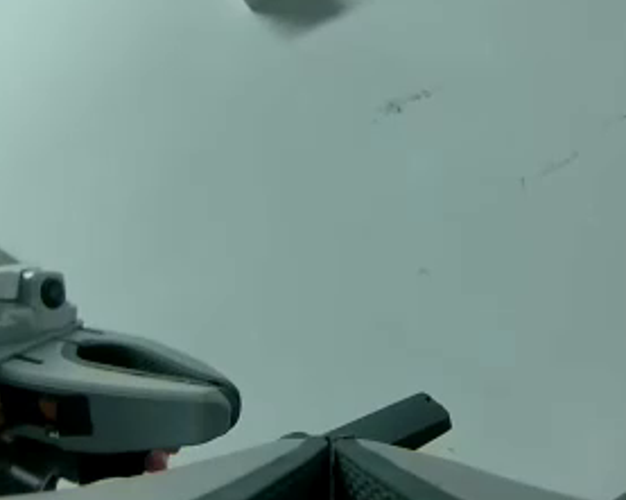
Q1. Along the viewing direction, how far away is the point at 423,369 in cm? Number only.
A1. 39.4

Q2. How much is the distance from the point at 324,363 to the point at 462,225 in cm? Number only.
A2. 23.9

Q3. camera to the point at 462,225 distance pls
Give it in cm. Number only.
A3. 37.6

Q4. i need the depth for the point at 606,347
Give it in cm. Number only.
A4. 34.2

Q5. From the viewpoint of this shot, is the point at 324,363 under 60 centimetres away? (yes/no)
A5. yes

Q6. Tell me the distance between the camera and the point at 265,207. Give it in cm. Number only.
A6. 42.2

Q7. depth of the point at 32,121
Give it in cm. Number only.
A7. 50.5

